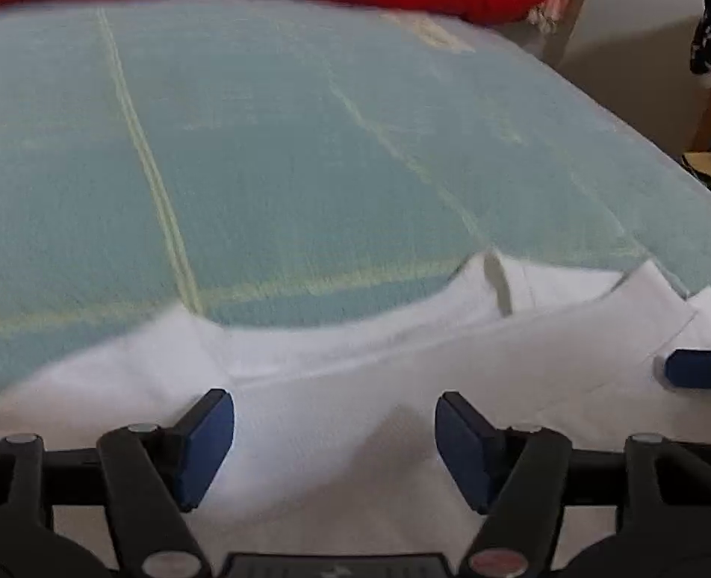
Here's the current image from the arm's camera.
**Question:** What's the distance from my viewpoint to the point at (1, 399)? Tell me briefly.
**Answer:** Maybe 14.2 centimeters.

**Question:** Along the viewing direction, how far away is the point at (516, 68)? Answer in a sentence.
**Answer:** I'd estimate 61.4 centimeters.

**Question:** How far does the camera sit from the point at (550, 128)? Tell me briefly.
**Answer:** Roughly 47.7 centimeters from the viewpoint.

